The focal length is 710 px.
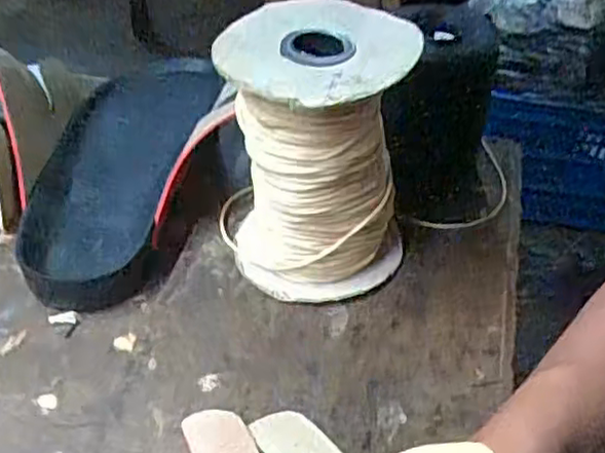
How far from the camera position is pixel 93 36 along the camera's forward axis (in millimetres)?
492

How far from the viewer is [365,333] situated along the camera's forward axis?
390 mm

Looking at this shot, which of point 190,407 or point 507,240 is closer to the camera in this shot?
point 190,407

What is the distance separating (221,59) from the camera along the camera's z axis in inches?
13.52

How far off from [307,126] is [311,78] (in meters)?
0.02

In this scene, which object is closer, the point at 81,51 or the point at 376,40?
the point at 376,40

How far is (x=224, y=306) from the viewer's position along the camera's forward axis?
410mm

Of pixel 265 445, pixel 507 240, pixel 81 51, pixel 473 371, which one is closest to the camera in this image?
pixel 265 445

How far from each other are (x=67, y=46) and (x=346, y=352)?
306mm

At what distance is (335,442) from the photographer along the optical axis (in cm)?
34.3

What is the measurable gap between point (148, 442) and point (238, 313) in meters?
0.09

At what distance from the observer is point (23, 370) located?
37.8 centimetres

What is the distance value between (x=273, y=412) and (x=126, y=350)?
91 mm

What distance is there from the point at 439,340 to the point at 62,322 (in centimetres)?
21.1

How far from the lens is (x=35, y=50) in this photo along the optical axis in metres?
0.53

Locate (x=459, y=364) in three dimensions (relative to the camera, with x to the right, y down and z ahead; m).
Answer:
(0.085, 0.074, 0.378)

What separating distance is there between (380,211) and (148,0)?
191 mm

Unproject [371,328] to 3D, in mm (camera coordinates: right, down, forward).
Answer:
(39, 57, 394)

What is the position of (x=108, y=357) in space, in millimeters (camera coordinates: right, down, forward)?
(-105, 71, 384)

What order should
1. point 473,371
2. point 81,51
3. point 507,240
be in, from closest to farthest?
point 473,371 → point 507,240 → point 81,51

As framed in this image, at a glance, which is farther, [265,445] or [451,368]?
[451,368]

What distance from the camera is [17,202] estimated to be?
0.42 m

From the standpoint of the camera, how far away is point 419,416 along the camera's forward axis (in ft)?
1.16
